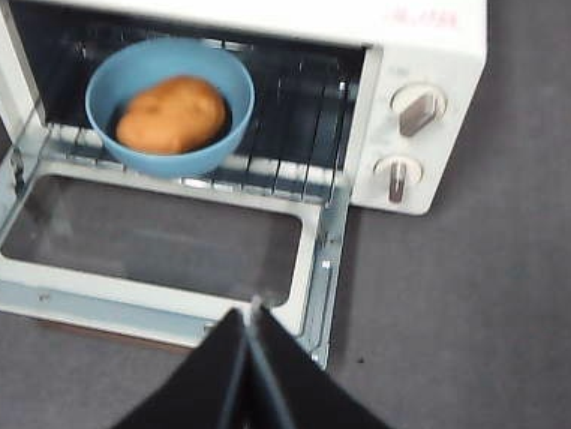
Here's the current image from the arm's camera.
Prompt: How far away does the orange-brown potato near (x=171, y=117) sit from the point where this was shot, in millimeters?
Response: 466

Prompt: Can you measure point (x=481, y=213) to the bowl near (x=171, y=60), in millimeters?
Response: 306

Prompt: What's the z-distance of the bowl near (x=171, y=60) from the camera, in millimeters?
Response: 509

Prompt: What's farther from the viewpoint: point (x=481, y=213) or point (x=80, y=422)?
Response: point (x=481, y=213)

Prompt: From the camera, how far is point (x=309, y=191), in millimeters?
Response: 569

